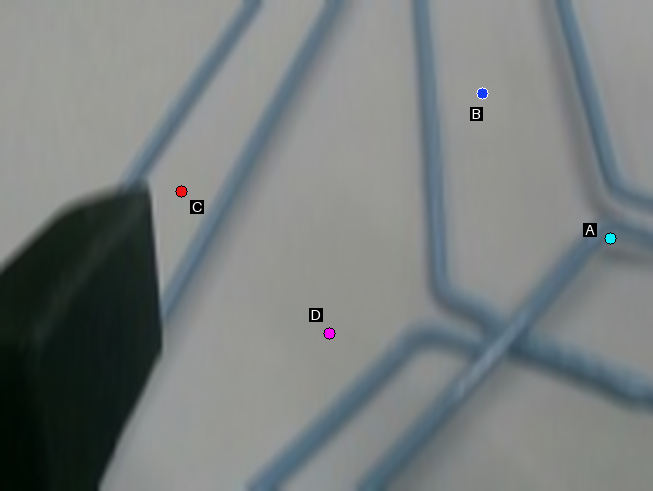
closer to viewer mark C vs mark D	mark D
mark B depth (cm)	21.9
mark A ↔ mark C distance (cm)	12.3
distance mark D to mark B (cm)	8.7
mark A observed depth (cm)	19.0
